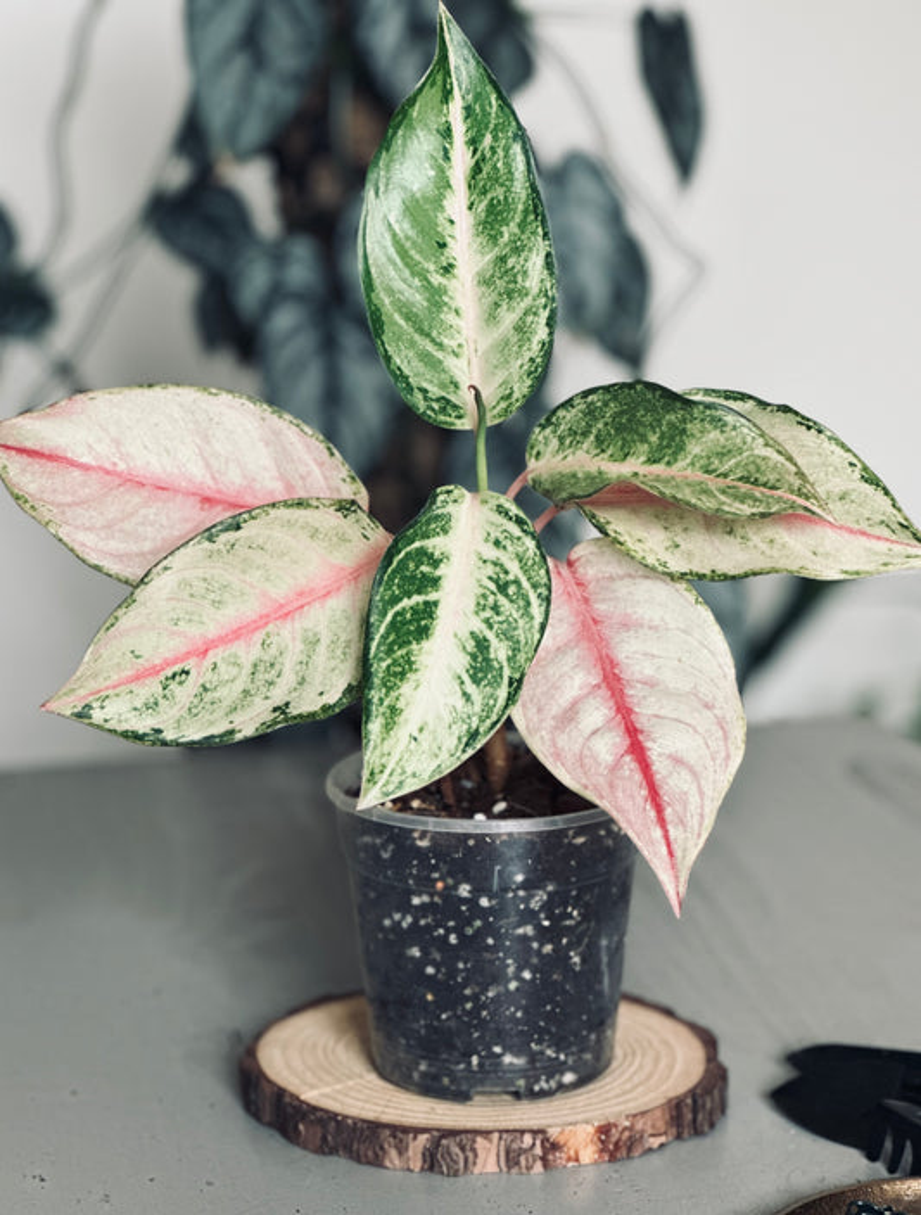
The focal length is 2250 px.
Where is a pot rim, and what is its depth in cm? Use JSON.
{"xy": [443, 825], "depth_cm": 77.9}
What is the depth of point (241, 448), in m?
0.789
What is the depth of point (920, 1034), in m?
0.899
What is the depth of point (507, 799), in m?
0.816
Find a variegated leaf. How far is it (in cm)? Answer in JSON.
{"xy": [635, 706], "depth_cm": 74.5}
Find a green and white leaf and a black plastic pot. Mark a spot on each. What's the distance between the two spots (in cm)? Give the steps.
Green and white leaf: at (235, 631), depth ≈ 74.2 cm
Black plastic pot: at (486, 946), depth ≈ 78.7 cm
Difference in the image plane ≈ 13.8 cm
Depth difference = 78.7 - 74.2 = 4.5 cm
Distance = √(difference in the image plane² + depth difference²) = √(13.8² + 4.5²) = 14.5 cm
